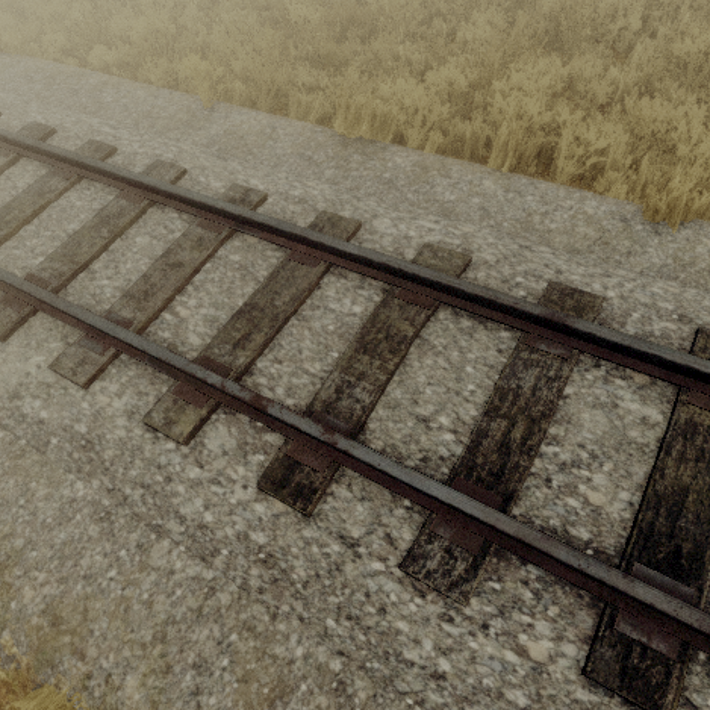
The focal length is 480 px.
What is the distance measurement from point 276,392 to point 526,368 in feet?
5.97

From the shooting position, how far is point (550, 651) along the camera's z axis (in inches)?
95.5

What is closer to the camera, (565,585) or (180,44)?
(565,585)

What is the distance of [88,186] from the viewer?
18.0 feet

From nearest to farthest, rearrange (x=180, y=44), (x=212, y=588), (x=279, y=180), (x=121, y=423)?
(x=212, y=588), (x=121, y=423), (x=279, y=180), (x=180, y=44)

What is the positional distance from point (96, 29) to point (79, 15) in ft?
2.29

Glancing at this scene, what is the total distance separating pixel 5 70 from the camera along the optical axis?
7824 millimetres

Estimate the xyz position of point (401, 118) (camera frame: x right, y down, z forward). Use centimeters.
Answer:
(52, -257, 562)

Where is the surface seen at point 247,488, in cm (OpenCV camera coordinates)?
(-72, 91, 320)

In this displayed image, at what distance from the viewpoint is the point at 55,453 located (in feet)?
12.2

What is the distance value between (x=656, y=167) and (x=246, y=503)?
5211 millimetres

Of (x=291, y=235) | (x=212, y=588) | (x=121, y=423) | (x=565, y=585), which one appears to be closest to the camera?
(x=565, y=585)

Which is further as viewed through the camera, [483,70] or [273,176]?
[483,70]

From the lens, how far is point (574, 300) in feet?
12.1

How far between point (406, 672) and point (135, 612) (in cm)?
174

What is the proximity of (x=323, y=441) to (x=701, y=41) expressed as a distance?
6298mm

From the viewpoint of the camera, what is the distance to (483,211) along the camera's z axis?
4710mm

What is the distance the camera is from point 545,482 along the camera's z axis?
2.97m

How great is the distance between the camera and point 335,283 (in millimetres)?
4199

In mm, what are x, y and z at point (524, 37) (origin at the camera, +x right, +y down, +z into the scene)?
(2146, -3970, 6508)

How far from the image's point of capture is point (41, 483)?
11.8ft

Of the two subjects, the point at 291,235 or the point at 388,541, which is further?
the point at 291,235

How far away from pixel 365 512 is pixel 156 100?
6.28 metres
